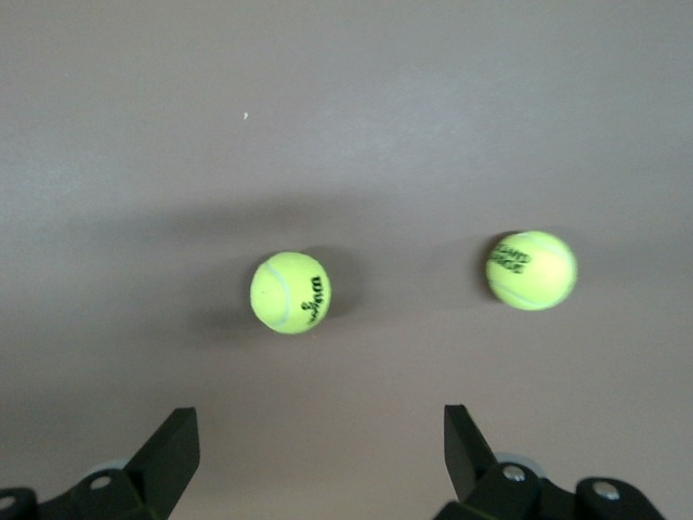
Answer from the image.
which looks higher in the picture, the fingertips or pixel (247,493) In the picture, the fingertips appear higher than pixel (247,493).
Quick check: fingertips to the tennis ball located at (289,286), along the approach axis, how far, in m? 0.166 meters in the pointing direction.
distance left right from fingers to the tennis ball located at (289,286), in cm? Approximately 3.4 centimeters left.
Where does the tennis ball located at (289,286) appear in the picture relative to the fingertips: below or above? In the picture, the tennis ball located at (289,286) is above the fingertips.
